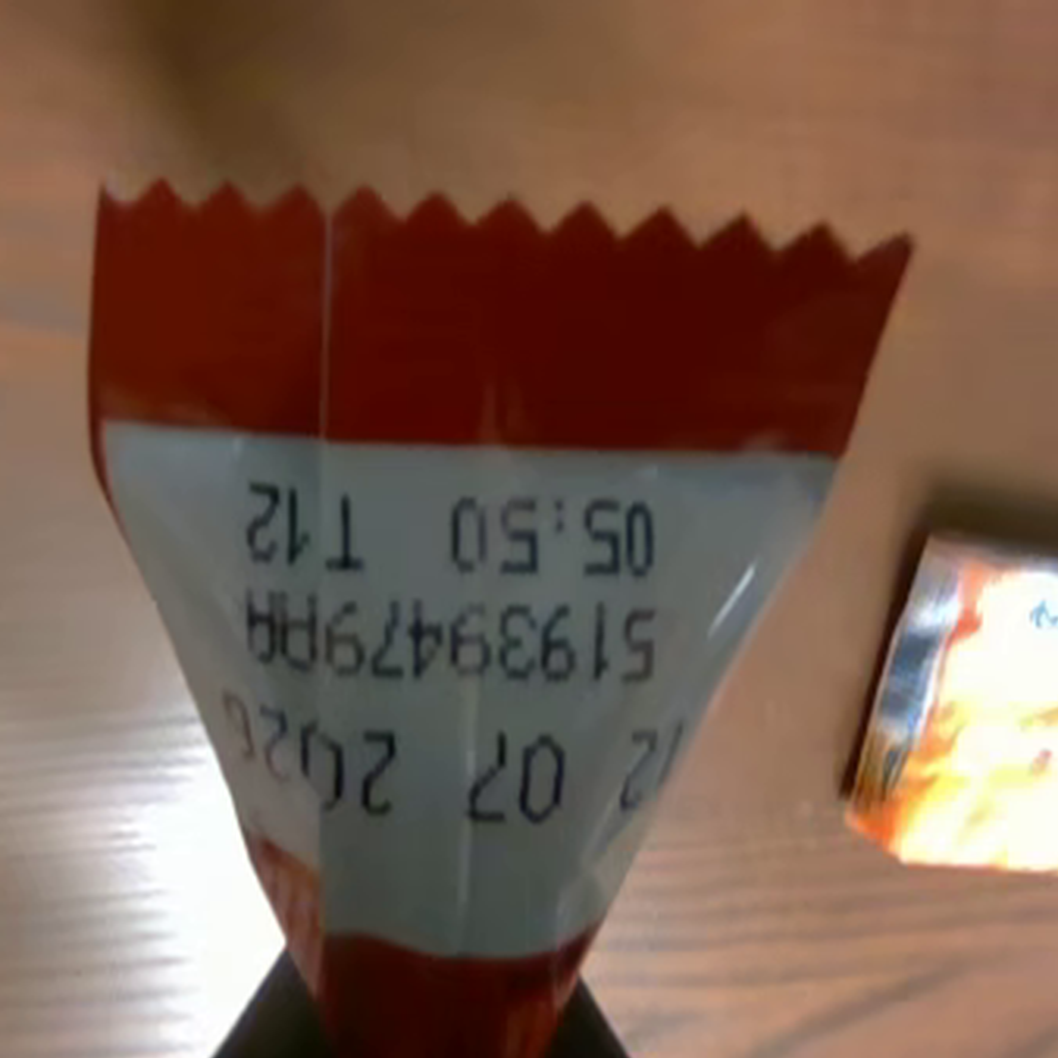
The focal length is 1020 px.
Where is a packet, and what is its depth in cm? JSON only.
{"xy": [1028, 630], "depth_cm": 22.6}
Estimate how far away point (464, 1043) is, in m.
0.061
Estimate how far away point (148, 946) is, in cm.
24.2
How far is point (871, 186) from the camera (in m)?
0.223
